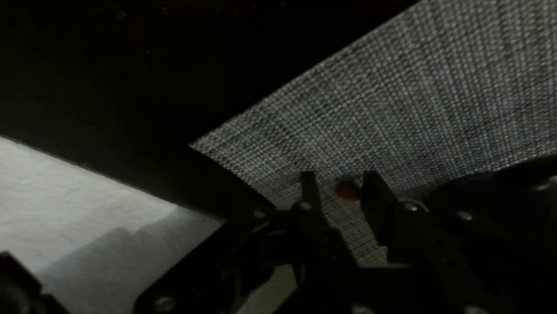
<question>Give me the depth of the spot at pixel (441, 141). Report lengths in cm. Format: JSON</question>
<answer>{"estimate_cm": 15.5}</answer>
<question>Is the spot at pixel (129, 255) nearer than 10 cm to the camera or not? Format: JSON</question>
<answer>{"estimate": false}</answer>
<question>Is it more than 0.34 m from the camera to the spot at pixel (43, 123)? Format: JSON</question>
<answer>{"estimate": false}</answer>
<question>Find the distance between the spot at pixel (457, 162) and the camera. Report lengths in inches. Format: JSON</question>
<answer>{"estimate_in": 6.6}</answer>
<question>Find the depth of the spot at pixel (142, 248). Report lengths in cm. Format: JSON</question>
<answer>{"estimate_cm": 18.2}</answer>
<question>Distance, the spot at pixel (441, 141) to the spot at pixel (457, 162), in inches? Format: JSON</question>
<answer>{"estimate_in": 0.8}</answer>
